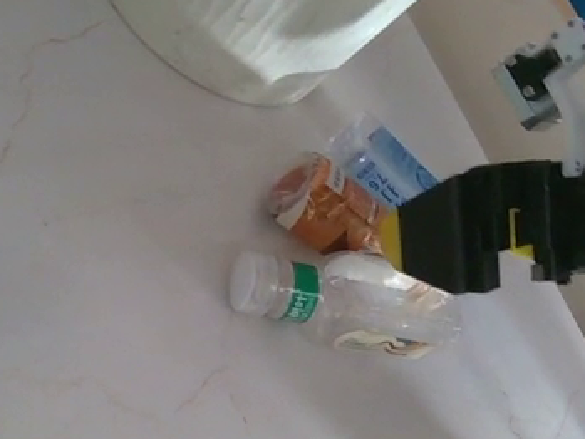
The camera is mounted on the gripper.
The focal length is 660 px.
Question: Planning a pinch grasp on the white-capped bottle: how wide is it (millimetres)?
Answer: 65 millimeters

Question: The white-capped bottle is how far from the camera (millimetres)?
Answer: 444 millimeters

